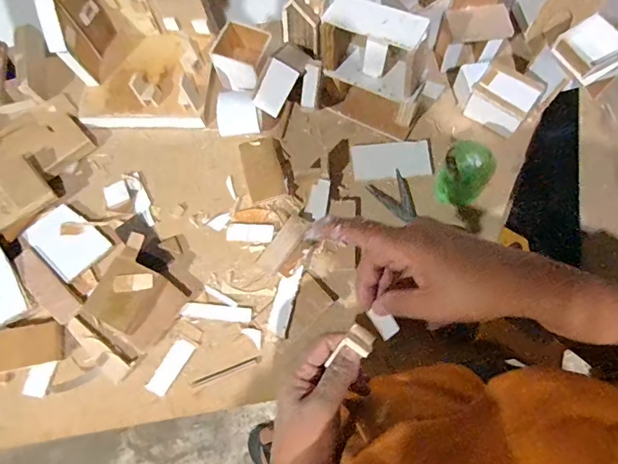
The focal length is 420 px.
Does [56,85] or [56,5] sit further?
[56,85]

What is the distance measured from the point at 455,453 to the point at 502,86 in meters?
0.44

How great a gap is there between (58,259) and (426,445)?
0.47 meters

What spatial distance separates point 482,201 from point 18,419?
1.950 ft

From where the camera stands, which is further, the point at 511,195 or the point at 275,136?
the point at 275,136

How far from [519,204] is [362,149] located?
0.682 feet

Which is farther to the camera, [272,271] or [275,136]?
[275,136]

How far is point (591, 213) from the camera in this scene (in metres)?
0.50

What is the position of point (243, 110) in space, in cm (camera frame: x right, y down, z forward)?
(-8.3, -15.6, 54.2)

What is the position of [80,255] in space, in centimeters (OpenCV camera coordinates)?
(-28.1, 2.8, 52.7)

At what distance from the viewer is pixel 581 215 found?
50.3 centimetres

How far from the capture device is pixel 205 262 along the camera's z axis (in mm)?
520

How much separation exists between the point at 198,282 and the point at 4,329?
218 mm

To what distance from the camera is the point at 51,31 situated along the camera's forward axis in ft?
1.72

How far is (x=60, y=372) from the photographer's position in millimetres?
487

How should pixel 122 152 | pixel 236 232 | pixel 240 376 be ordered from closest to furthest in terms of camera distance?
pixel 240 376
pixel 236 232
pixel 122 152

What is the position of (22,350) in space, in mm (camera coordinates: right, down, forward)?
(-322, 133, 483)

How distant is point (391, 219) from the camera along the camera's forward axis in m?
0.51

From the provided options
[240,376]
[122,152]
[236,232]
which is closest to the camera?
[240,376]

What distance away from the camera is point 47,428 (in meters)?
0.47

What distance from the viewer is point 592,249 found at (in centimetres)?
48.4

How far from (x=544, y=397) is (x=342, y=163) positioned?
0.37 metres

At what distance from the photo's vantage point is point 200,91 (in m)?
0.58
